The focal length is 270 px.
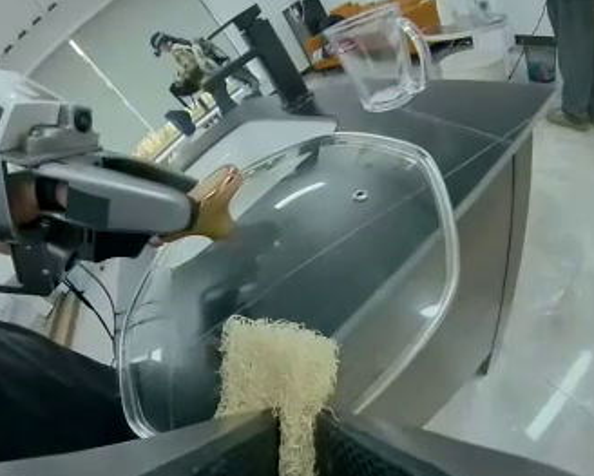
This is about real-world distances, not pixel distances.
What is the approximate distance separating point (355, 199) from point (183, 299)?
17.1cm

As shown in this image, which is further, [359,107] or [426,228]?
[359,107]

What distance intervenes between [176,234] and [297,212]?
0.105 metres

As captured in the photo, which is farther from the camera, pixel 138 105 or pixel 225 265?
pixel 138 105

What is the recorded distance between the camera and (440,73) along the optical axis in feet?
5.681

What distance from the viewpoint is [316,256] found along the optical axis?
189mm

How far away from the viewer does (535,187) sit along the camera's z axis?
0.923m

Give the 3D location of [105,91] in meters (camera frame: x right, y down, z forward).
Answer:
(-2.557, -2.067, 3.146)

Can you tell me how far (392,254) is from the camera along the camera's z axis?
0.159 metres

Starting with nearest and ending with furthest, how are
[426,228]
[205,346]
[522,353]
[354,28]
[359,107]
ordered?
[426,228] → [205,346] → [354,28] → [359,107] → [522,353]

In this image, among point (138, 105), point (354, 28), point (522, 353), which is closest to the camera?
point (354, 28)

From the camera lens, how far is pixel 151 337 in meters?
0.221

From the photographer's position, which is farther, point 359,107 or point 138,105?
point 138,105

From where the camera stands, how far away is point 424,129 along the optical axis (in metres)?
0.229

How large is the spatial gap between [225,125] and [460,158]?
66.3 cm

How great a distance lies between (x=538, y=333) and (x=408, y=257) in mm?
836

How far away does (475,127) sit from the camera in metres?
0.198

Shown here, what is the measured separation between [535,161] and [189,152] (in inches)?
54.96

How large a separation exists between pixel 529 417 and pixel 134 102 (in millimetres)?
4734

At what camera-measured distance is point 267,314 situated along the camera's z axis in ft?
0.572

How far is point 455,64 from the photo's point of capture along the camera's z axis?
5.235ft

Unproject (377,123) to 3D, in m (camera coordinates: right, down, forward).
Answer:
(0.084, -0.122, 0.279)

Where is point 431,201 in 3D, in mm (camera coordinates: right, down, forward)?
(87, -25, 169)
